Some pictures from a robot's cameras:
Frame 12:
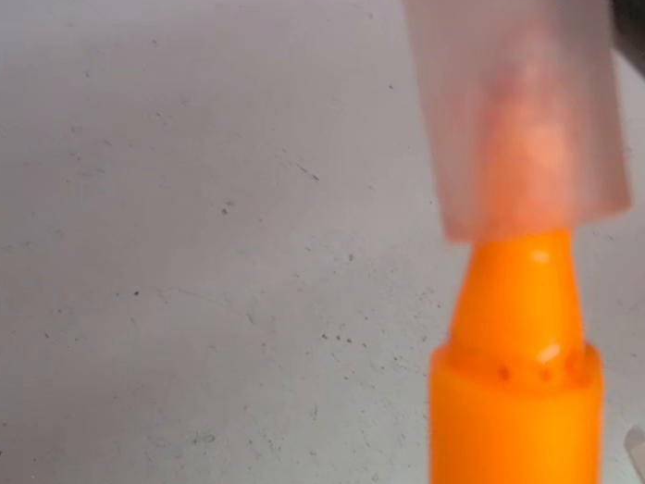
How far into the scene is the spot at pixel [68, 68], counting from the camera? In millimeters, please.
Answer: 357 millimeters
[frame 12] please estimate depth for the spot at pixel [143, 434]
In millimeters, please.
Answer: 269 millimeters
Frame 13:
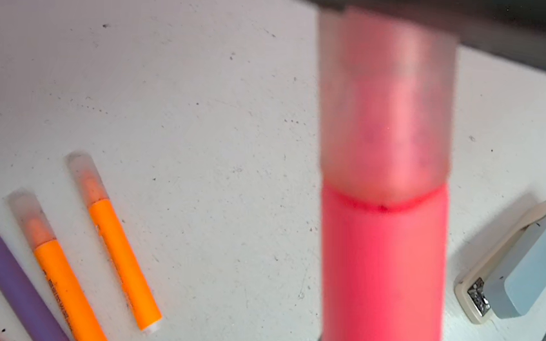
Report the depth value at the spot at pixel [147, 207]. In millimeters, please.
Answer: 383 millimeters
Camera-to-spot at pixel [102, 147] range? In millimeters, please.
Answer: 388 millimeters
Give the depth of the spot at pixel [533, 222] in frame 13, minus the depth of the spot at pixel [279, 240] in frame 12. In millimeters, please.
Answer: 92 millimeters
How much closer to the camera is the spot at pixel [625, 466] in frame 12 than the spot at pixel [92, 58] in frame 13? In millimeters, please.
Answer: 117 millimeters
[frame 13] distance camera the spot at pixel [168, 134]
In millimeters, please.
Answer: 399 millimeters
